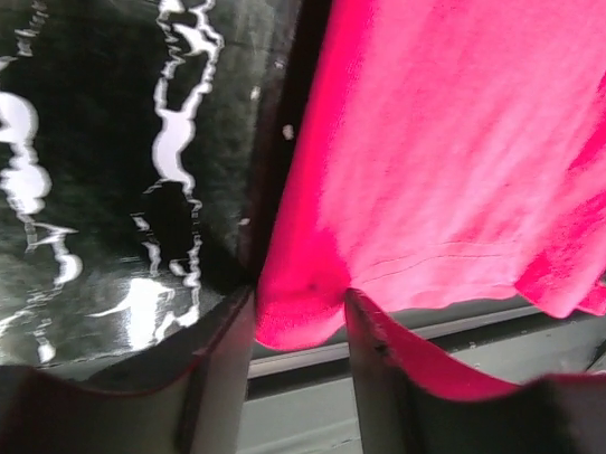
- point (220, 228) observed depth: 13 centimeters
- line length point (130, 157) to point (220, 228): 3 centimeters
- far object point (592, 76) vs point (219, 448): point (592, 76)
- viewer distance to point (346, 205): 13 centimeters
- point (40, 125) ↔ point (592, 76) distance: 16 centimeters
